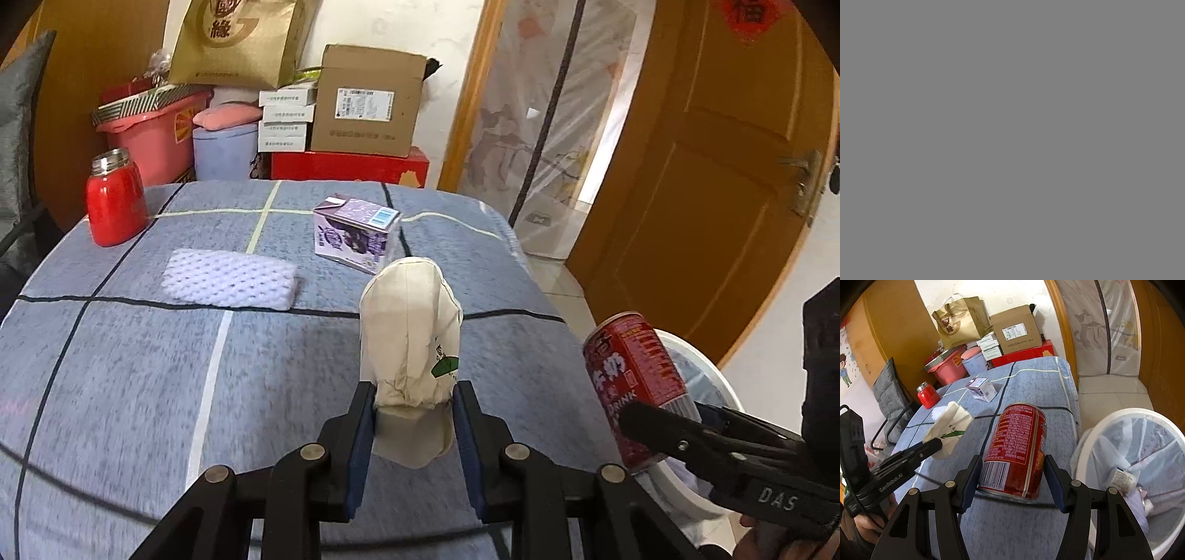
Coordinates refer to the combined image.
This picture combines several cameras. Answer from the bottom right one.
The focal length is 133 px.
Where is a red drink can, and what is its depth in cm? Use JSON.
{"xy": [1018, 452], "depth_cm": 9.7}
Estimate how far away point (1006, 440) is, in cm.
10.4
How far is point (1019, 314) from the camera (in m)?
0.53
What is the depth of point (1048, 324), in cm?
65.5
